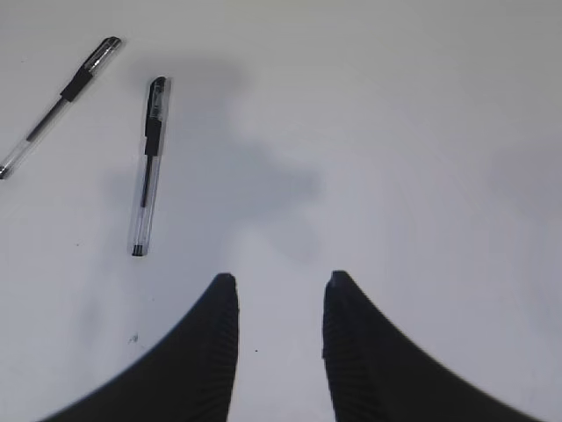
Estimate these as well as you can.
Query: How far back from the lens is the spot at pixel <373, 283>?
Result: 350 mm.
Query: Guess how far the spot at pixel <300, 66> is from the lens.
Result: 380 mm.
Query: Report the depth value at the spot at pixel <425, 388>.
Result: 68 mm.
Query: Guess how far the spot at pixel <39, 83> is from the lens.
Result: 367 mm.
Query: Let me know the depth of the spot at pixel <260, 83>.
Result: 375 mm.
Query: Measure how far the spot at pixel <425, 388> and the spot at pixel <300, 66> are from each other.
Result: 343 mm.
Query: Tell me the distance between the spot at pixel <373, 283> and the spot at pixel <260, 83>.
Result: 194 mm.
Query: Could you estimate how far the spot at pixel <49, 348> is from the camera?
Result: 332 mm.
